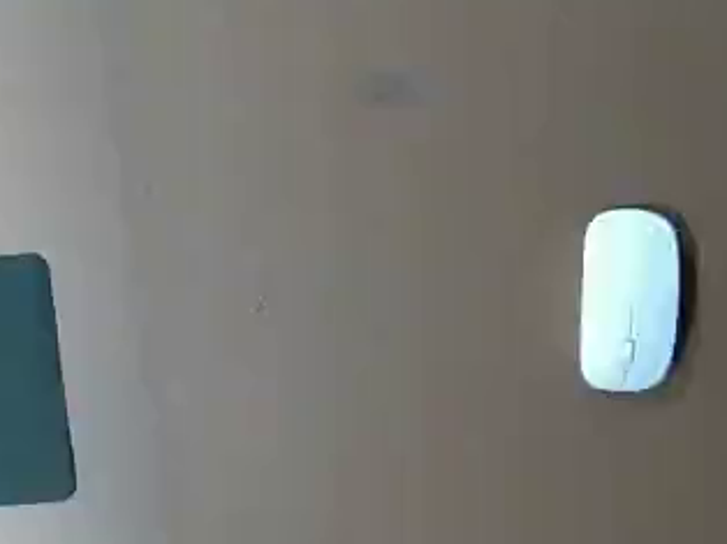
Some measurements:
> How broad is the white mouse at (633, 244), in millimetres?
approx. 59 millimetres
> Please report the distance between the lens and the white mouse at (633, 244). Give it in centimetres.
approx. 53.9 centimetres
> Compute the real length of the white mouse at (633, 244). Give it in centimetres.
approx. 11.2 centimetres
